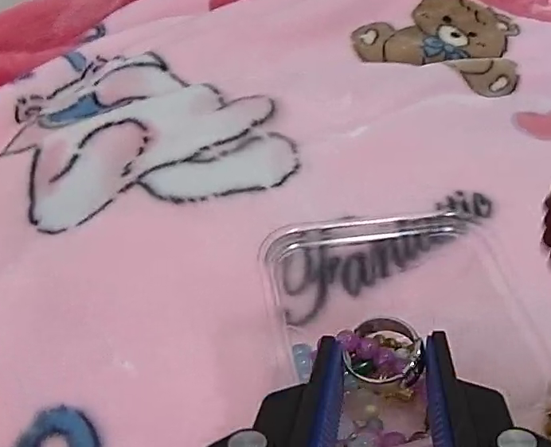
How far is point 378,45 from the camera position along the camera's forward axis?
50.7cm

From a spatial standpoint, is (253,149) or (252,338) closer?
(252,338)

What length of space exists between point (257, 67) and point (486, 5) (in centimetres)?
33.6

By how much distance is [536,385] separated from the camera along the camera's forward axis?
20.9cm

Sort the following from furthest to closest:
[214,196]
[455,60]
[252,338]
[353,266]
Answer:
[455,60]
[214,196]
[353,266]
[252,338]

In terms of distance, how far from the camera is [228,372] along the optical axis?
0.707ft

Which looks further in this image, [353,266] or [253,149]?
[253,149]

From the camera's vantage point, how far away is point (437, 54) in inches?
19.97

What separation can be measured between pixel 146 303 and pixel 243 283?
2.02 inches

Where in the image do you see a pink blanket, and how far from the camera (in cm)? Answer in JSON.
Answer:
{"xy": [142, 306], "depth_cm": 23.5}

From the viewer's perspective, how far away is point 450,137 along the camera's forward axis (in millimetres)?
367

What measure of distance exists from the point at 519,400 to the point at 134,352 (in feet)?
0.608

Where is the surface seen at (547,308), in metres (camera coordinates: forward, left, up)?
(0.245, -0.153, -0.049)

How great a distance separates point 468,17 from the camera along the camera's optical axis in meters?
0.541

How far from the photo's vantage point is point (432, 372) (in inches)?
3.95

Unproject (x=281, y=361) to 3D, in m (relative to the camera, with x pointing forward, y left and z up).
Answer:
(0.223, -0.001, -0.064)

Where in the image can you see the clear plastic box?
[317,250]

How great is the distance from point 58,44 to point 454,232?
46.9cm

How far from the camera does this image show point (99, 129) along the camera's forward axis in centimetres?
33.6
